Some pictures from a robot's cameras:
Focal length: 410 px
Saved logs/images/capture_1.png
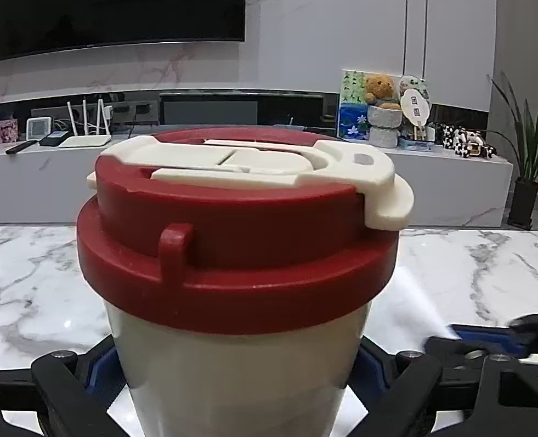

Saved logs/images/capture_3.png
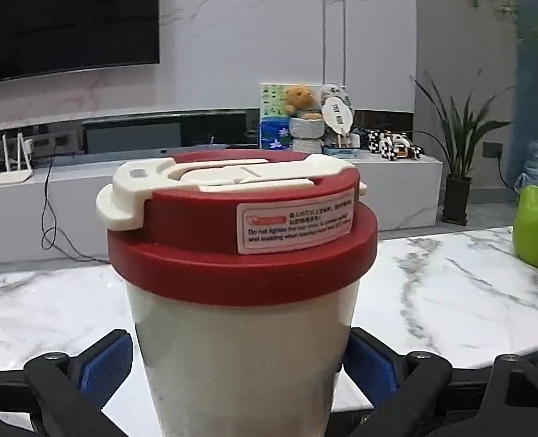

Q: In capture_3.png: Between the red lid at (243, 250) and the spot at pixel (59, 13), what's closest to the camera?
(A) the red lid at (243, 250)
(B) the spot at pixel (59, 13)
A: A
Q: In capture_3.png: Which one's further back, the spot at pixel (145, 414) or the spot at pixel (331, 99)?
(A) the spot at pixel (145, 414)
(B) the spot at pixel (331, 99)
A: B
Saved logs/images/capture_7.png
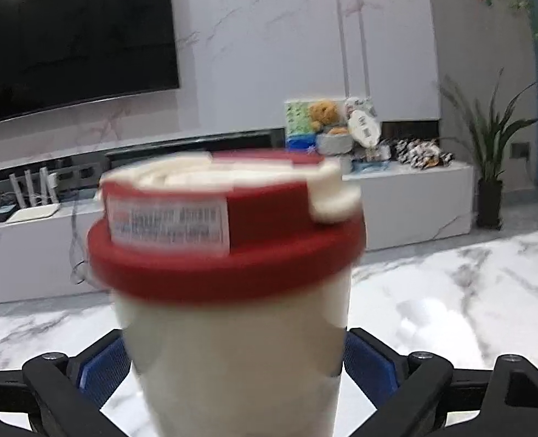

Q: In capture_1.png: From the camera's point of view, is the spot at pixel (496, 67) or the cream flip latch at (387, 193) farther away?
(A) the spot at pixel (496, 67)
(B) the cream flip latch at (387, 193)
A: A
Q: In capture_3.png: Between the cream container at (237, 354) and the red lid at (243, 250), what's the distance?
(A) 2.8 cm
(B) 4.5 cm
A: A
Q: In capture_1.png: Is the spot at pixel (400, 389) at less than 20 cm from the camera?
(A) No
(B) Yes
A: B
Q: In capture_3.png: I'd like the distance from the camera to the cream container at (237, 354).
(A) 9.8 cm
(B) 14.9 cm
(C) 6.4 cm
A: A
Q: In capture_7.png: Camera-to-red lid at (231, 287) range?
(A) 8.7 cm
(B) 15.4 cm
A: A
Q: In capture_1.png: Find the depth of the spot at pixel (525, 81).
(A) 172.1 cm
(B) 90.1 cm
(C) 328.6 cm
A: A
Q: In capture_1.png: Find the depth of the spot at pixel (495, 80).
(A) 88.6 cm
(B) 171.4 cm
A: B
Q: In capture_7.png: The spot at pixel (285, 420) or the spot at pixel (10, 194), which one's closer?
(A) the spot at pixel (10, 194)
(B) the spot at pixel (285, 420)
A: B
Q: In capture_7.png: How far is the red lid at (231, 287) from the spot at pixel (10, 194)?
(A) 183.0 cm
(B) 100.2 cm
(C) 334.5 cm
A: A
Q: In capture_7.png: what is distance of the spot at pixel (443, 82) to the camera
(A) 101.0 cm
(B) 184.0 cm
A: B
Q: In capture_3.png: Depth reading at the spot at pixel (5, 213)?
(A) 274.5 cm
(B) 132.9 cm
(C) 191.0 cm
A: B
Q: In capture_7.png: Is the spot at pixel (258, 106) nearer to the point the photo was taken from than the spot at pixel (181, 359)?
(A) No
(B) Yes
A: A
